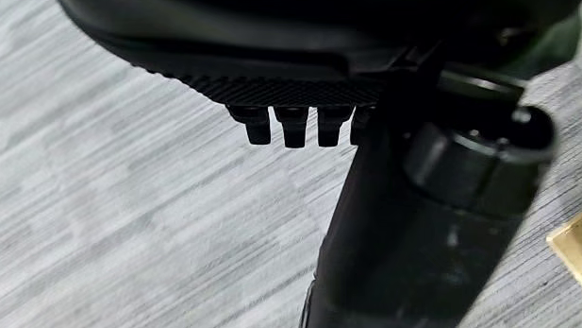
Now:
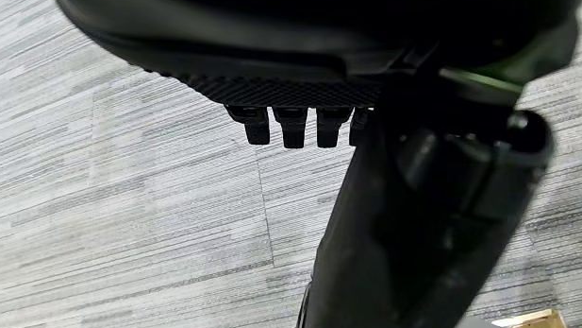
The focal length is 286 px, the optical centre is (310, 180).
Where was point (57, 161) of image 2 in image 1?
[20, 231]
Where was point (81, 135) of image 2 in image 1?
[43, 192]
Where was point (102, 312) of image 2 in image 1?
out of view
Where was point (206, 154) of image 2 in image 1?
[216, 169]
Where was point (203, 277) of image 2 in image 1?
[264, 295]
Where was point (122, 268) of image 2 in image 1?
[161, 322]
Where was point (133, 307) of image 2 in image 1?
out of view
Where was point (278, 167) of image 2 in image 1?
[303, 160]
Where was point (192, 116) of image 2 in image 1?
[184, 133]
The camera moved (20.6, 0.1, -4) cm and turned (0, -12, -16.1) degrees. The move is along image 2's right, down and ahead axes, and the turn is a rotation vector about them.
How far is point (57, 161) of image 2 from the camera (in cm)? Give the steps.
Same point in image 1: (20, 231)
Lens distortion: small
With the camera's turn undone = (20, 231) rotated by (0, 12, 16.1) degrees = (119, 161)
Disparity in x = 119 - 57 = 62 px
Pixels from centre = 119 - 310 = -191 px
Depth = (focal length * move right - pixels from centre * move ahead) / disparity = (286 * 20.6 - (-191) * (-4)) / 62 = (5891.6 - 764) / 62 = 5127.6 / 62 = 82.7 cm
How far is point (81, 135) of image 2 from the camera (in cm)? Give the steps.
Same point in image 1: (43, 192)
Lens distortion: small
With the camera's turn undone = (43, 192) rotated by (0, 12, 16.1) degrees = (143, 134)
Disparity in x = 143 - 81 = 62 px
Pixels from centre = 143 - 310 = -167 px
Depth = (focal length * move right - pixels from centre * move ahead) / disparity = (286 * 20.6 - (-167) * (-4)) / 62 = (5891.6 - 668) / 62 = 5223.6 / 62 = 84.3 cm
